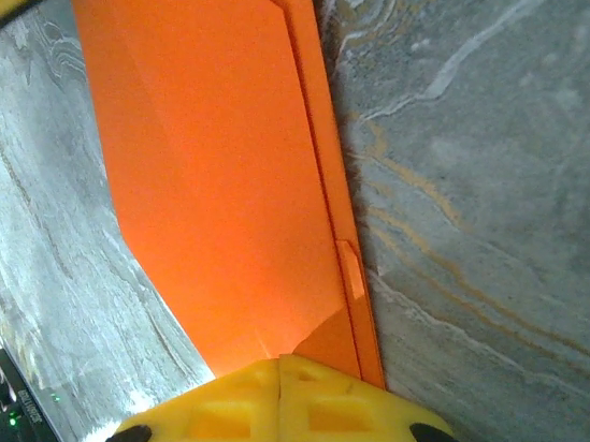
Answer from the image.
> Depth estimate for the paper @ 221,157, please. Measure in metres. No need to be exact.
It's roughly 0.09 meters from the lens.
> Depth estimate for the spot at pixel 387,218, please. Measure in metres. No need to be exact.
Estimated at 0.07 meters.
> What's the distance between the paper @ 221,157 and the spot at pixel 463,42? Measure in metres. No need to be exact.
roughly 0.05 meters
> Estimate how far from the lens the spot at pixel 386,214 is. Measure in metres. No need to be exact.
0.07 meters from the camera.
